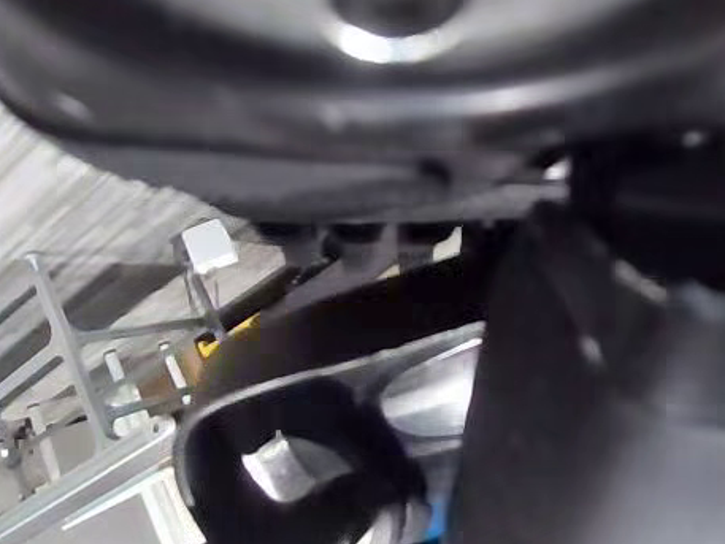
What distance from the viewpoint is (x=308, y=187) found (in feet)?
0.190

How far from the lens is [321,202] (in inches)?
2.41

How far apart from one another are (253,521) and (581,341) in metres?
0.096

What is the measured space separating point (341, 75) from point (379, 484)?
4.09 inches

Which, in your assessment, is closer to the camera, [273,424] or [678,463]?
[678,463]

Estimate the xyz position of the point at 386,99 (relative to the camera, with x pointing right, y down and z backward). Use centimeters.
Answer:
(0.2, -1.7, -4.7)

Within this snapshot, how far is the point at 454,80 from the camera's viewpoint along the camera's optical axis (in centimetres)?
4.6

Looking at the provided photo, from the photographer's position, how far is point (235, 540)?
0.350 ft

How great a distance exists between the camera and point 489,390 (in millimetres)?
61

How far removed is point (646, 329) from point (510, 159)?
22mm

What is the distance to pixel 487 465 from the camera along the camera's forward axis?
60mm

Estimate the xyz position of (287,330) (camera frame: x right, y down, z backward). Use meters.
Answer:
(-0.016, 0.013, -0.102)

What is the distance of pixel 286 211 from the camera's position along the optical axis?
0.215ft

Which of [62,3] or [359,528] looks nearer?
[62,3]

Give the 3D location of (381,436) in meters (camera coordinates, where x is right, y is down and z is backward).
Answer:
(0.005, 0.045, -0.125)

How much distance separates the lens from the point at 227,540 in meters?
0.107

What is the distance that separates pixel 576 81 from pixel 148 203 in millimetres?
1210

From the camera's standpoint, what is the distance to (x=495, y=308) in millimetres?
60

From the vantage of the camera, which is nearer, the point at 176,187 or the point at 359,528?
the point at 176,187

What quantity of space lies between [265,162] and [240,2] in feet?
0.050

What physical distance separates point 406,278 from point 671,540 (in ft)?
0.211
